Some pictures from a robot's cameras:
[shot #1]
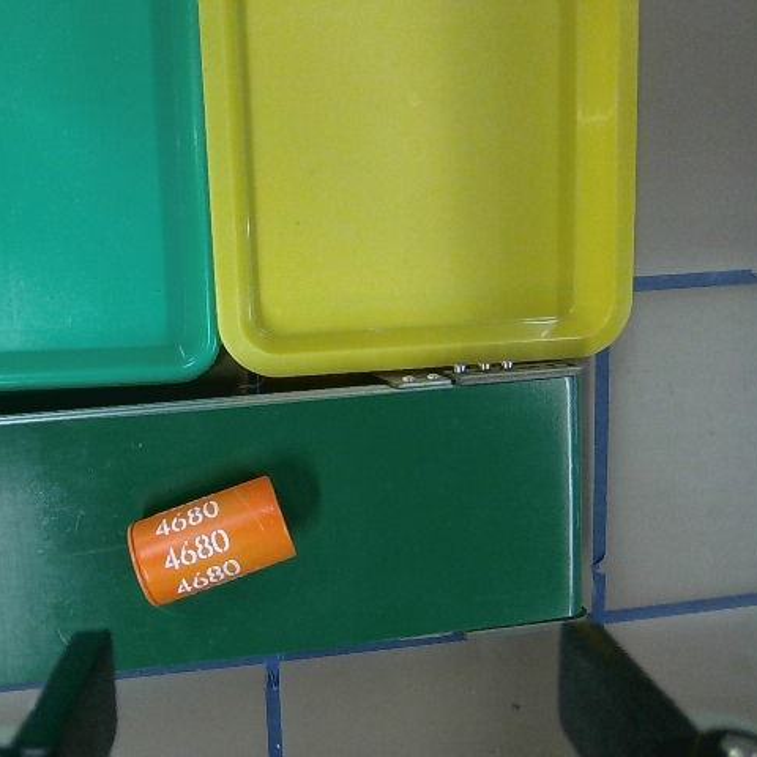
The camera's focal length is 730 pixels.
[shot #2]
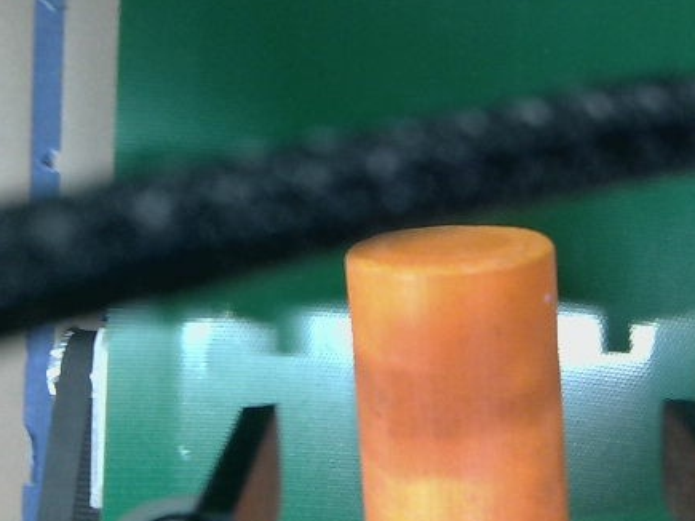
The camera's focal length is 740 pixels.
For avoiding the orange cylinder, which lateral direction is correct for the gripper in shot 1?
Right.
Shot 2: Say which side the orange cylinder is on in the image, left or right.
Right.
